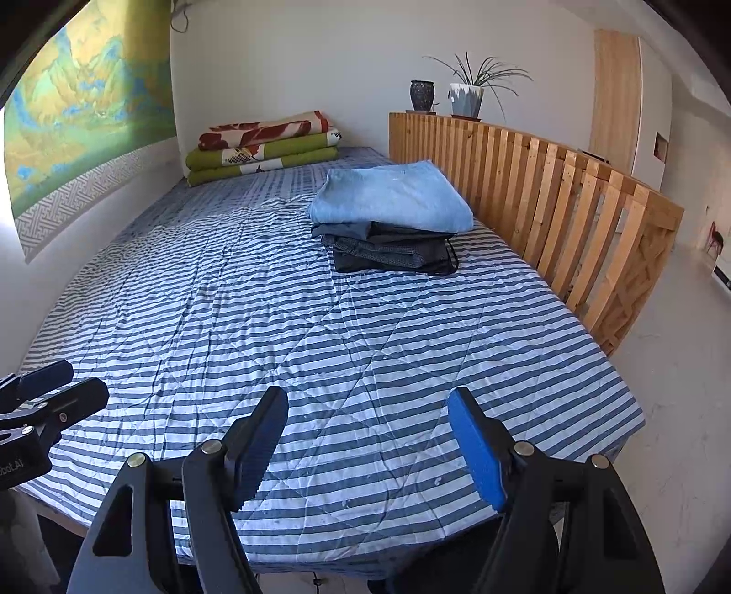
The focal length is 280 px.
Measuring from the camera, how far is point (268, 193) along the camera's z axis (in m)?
0.916

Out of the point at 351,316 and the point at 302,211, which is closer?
the point at 351,316

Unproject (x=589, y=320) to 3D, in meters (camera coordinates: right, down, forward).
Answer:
(0.400, 0.016, 0.383)

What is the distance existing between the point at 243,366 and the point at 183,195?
1.318 m

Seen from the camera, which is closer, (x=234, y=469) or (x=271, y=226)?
(x=234, y=469)

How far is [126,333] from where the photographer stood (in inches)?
15.28

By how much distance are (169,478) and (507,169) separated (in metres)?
0.734

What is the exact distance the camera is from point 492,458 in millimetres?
76

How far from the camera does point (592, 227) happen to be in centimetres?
34.7

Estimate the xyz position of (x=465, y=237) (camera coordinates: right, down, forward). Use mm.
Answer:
(227, -166, 591)

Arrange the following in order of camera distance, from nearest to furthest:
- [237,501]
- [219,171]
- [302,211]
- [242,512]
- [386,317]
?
[237,501] < [242,512] < [386,317] < [302,211] < [219,171]

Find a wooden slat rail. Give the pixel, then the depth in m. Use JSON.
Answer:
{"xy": [548, 192], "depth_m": 0.421}

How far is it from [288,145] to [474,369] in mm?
1502

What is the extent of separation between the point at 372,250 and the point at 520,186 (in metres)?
0.381

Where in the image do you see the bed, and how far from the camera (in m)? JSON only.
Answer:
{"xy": [229, 320], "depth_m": 0.413}

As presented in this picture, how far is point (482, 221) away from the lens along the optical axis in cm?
69.8

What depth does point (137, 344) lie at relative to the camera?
1.207 feet

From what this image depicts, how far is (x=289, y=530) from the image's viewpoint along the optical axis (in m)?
0.187

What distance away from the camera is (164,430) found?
0.257 meters
